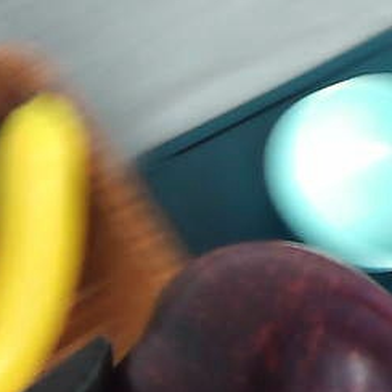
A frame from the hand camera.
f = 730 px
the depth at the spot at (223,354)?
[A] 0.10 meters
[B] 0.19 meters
A
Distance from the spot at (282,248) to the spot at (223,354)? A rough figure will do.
0.02 meters
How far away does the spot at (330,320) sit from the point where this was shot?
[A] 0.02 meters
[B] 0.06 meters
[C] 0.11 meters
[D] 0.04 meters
C
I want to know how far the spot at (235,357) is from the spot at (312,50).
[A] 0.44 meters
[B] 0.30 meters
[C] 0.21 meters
A
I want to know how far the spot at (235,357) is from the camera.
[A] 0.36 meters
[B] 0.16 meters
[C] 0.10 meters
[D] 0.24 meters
C
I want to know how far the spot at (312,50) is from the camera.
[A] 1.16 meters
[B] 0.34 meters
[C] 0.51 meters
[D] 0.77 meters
C
